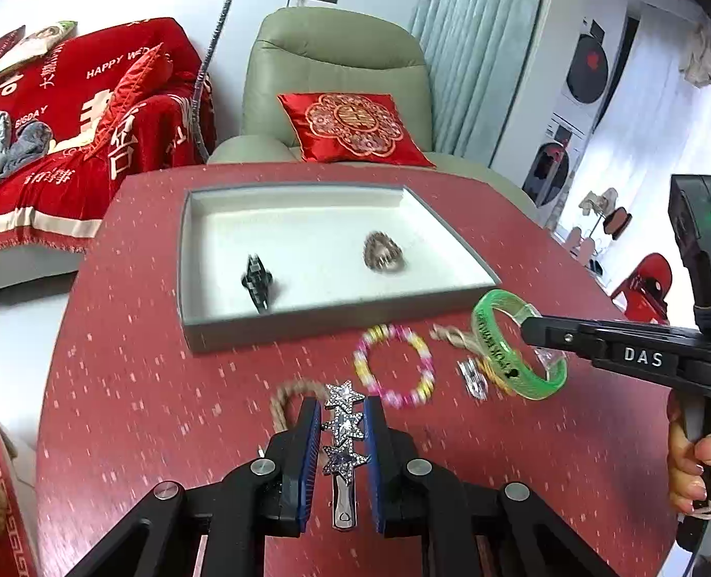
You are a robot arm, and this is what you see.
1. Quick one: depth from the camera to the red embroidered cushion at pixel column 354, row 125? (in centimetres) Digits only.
87.8
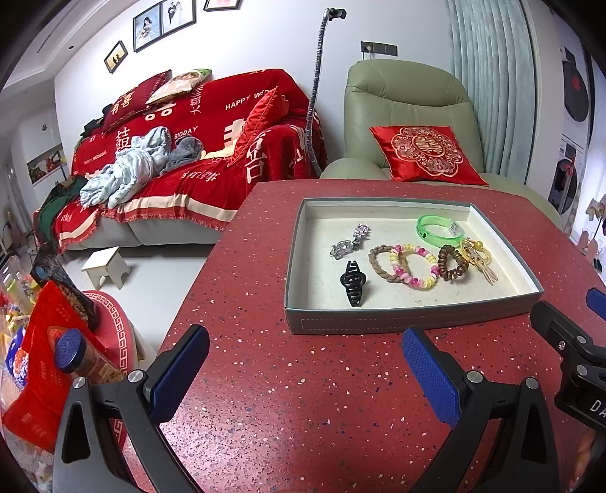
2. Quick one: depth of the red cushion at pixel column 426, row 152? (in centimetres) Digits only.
74.8
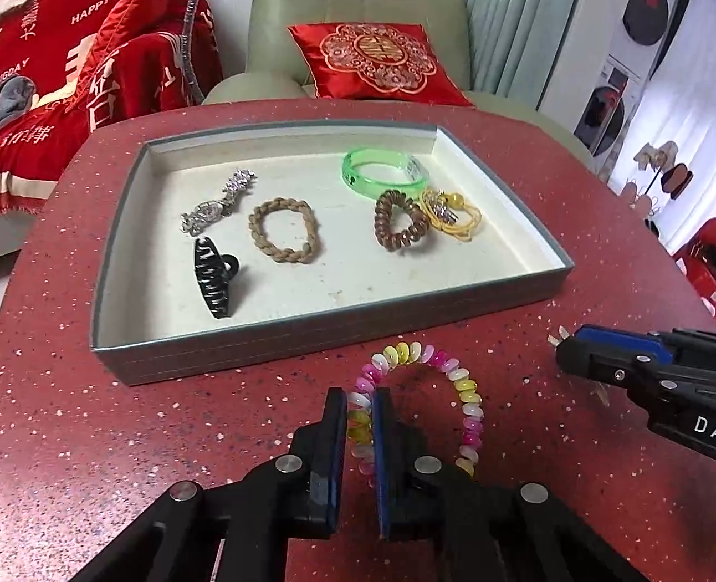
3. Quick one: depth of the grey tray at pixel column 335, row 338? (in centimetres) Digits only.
16.8
